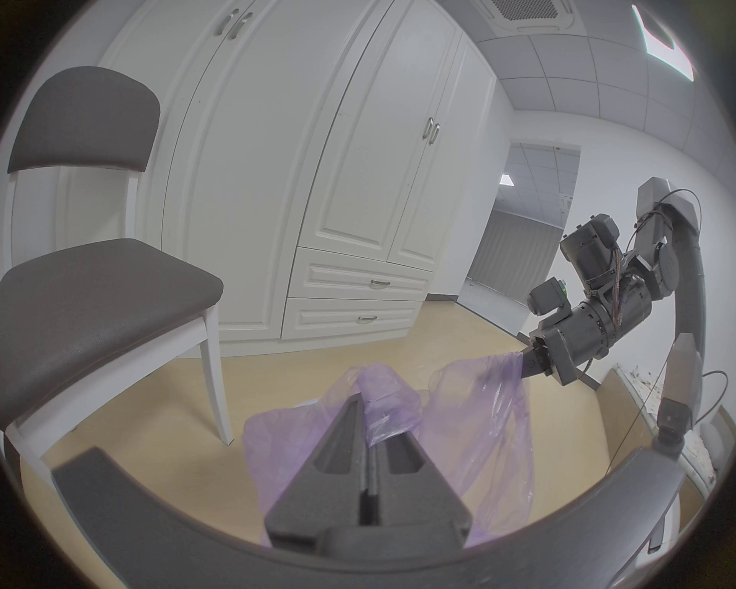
What distance separates the spot at pixel (218, 447) from the camera? Roughly is fine.
roughly 0.3 m
Guess how far the spot at pixel (488, 134) is from the lens. Roughly is fine.
roughly 1.6 m
At what distance from the camera does the spot at pixel (509, 283) appear? Roughly is fine.
roughly 5.0 m
in the picture how much farther away the spot at pixel (436, 280) is than the spot at pixel (262, 284)
Roughly is fine.
roughly 1.6 m
I need to know if the spot at pixel (495, 244) is closer than 4 m to the camera. Reply YES or NO.
NO
Camera-to-spot at pixel (426, 278) range? Roughly is fine.
roughly 1.1 m
Estimate the true distance between the spot at pixel (436, 280) and the spot at pixel (218, 447). Roughly is fine.
roughly 2.2 m
